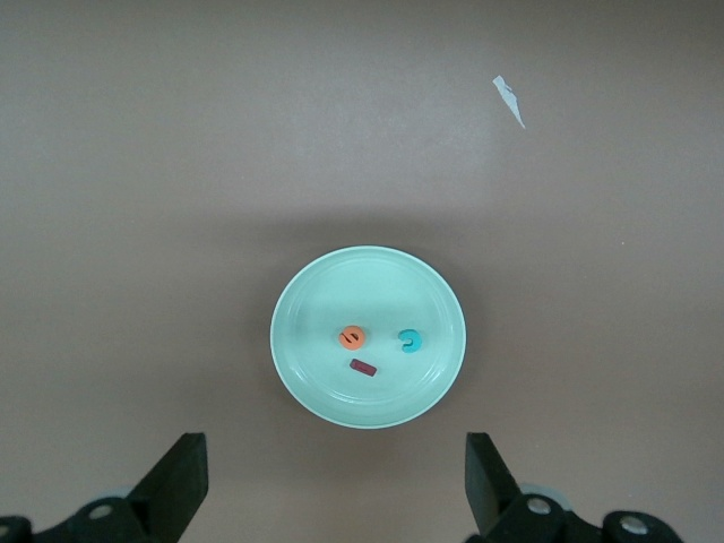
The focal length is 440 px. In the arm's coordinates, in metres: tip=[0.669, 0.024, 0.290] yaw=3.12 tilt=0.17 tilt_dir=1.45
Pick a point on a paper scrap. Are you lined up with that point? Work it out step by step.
Paper scrap: pixel (506, 93)
Where the gripper would land: (359, 264)
Gap right in the image ≈ 0.142 m
Gap up in the image ≈ 0.162 m
Image right, in the arm's axes = (cos(yaw), sin(yaw)) = (cos(3.12), sin(3.12)) = (-1.000, 0.022)
Image up, in the arm's axes = (-sin(yaw), cos(yaw)) = (-0.022, -1.000)
Move = gap right × image right + gap up × image up = 0.142 × (-1.000, 0.022) + 0.162 × (-0.022, -1.000) = (-0.146, -0.159) m
New position = tip + move = (0.669, 0.024) + (-0.146, -0.159) = (0.523, -0.135) m
Distance to move = √((-0.146)² + (-0.159)²) = 0.216 m
Lined up (within 0.02 m)? 0.216 ≥ 0.02, so no
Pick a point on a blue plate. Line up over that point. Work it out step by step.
Blue plate: pixel (376, 289)
Where the gripper would land: (359, 264)
Gap right in the image ≈ 0.016 m
Gap up in the image ≈ -0.027 m
Image right, in the arm's axes = (cos(yaw), sin(yaw)) = (cos(3.12), sin(3.12)) = (-1.000, 0.022)
Image up, in the arm's axes = (-sin(yaw), cos(yaw)) = (-0.022, -1.000)
Move = gap right × image right + gap up × image up = 0.016 × (-1.000, 0.022) + (-0.027) × (-0.022, -1.000) = (-0.015, 0.027) m
New position = tip + move = (0.669, 0.024) + (-0.015, 0.027) = (0.654, 0.051) m
Distance to move = √((-0.015)² + 0.027²) = 0.031 m
Lined up to begin with (within 0.02 m)? 0.031 ≥ 0.02, so no
